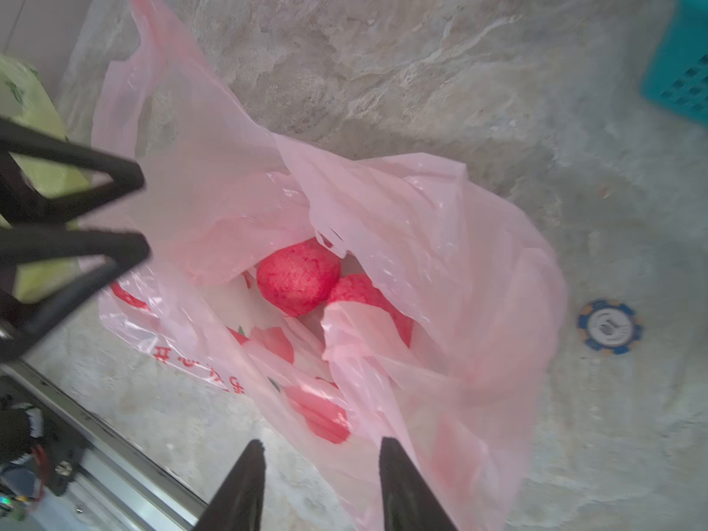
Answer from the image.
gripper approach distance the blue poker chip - 13.6 cm
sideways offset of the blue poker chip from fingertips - Right 22.9 cm
